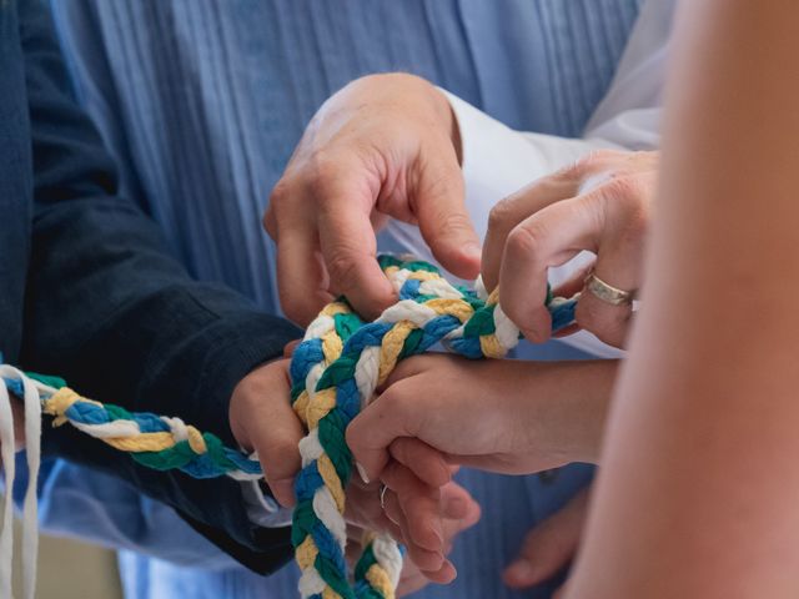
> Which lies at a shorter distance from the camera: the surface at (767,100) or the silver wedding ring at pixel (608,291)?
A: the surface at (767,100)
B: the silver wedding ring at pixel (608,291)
A
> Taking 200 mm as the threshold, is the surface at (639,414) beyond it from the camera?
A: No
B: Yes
B
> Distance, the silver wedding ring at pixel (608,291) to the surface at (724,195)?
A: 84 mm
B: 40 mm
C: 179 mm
C
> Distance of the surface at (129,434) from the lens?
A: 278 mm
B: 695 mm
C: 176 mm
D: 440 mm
B
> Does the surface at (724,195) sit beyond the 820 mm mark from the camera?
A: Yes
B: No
B
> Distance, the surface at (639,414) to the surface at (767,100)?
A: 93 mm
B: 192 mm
A
